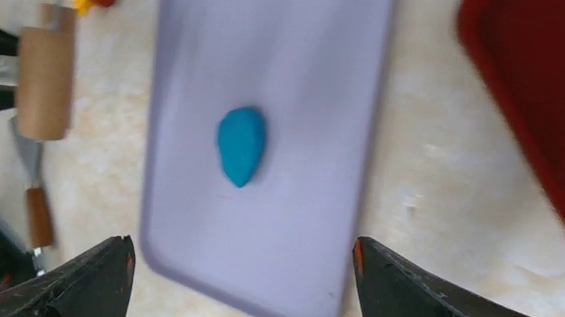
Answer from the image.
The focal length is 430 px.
Q: Relative to my fingertips, how far to the side is the red tray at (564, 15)? Answer in mm.
A: Right 181mm.
Q: Approach-axis distance from fingertips to the red tray, please. Answer in mm.
A: Approx. 147mm.
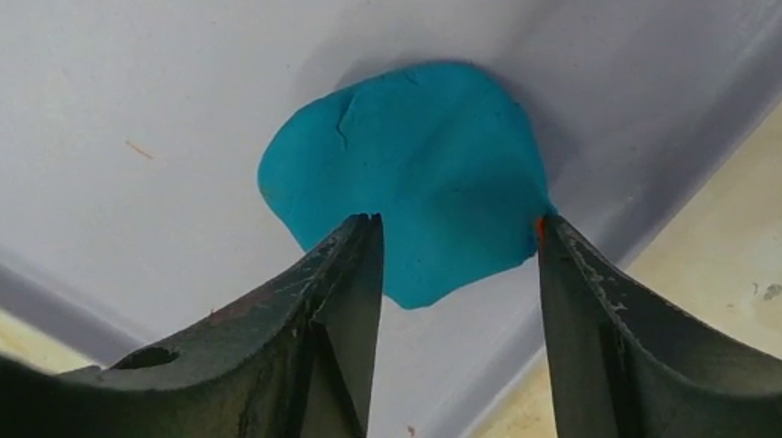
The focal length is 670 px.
Q: Relative to my fingertips, how far to the side is the dough? Answer in mm.
A: Left 11mm.
Q: Approach-axis distance from fingertips to the dough, please. Answer in mm.
A: Approx. 17mm.
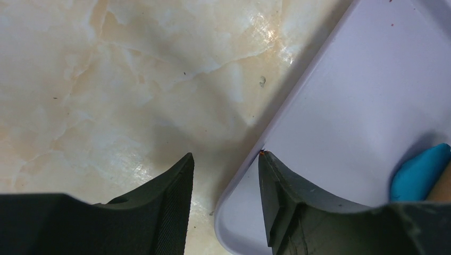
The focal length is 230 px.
Q: Relative to my fingertips, how far to the side is the teal-blue dough? Answer in mm.
A: Right 149mm.
Q: Approach-axis distance from fingertips to the teal-blue dough, please. Answer in mm.
A: Approx. 5mm.
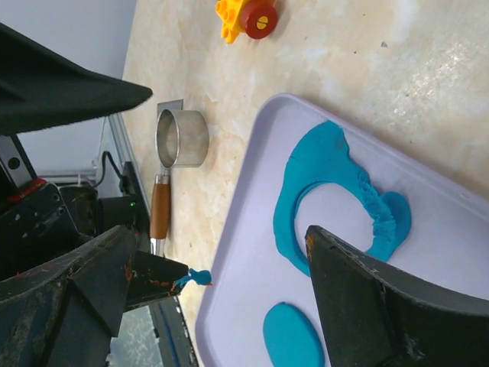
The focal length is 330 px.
Q: Relative to my fingertips, how far to the side is the dough at (320, 164)? Answer in mm.
A: Right 66mm.
Q: Approach-axis distance from fingertips to the dough at (320, 164), please. Answer in mm.
A: Approx. 71mm.
